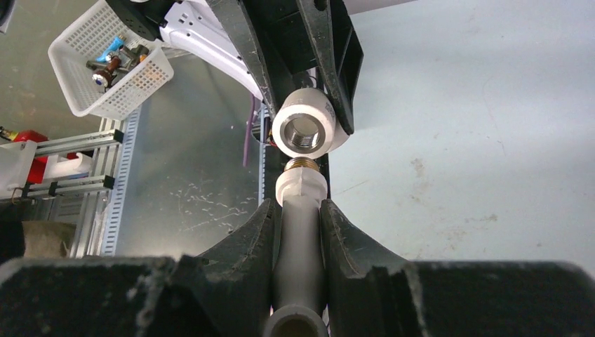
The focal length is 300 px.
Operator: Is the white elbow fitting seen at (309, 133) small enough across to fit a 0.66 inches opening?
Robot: no
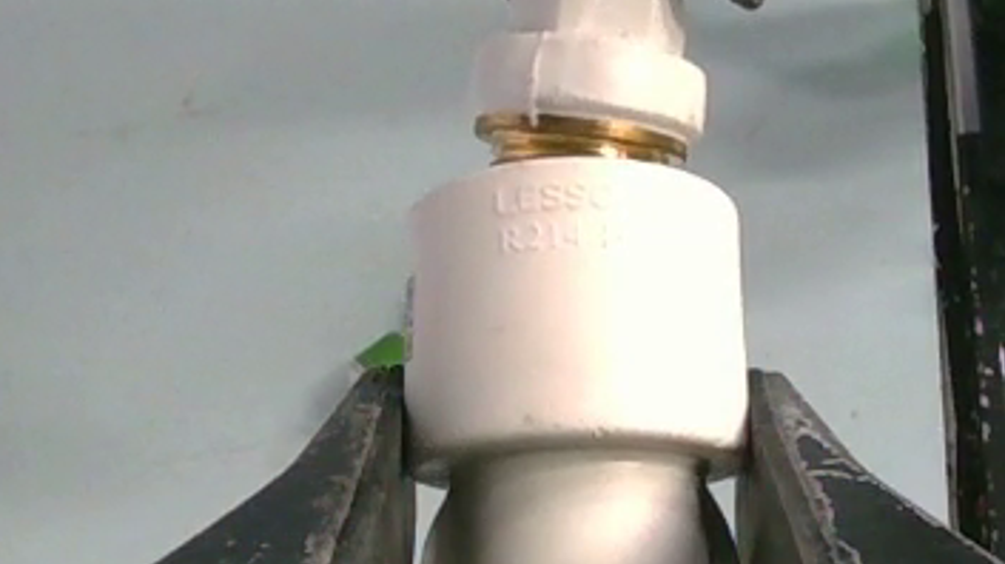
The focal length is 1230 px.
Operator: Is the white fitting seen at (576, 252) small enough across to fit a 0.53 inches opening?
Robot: no
